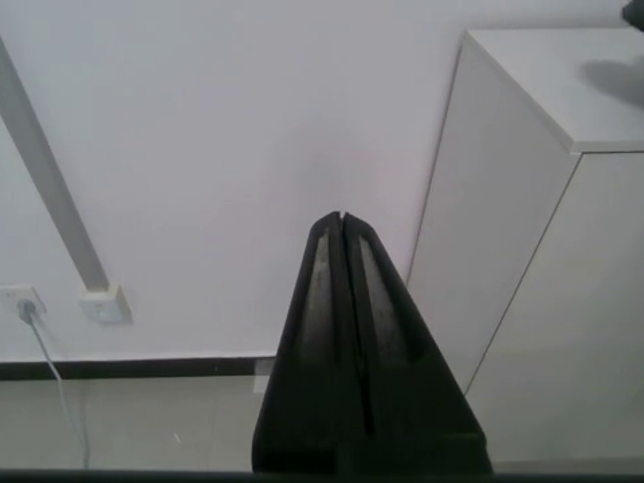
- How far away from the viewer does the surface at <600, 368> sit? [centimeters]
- Somewhere near 47.2 centimeters.
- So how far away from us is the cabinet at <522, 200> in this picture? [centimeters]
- 34.4 centimeters or so.
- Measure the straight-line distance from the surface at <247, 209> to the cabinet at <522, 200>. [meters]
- Just about 0.344 meters.
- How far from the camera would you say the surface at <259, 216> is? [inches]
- Its depth is about 23.0 inches.
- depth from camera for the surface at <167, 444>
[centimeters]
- The surface at <167, 444> sits about 73.0 centimeters away.
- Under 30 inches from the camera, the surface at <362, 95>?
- yes
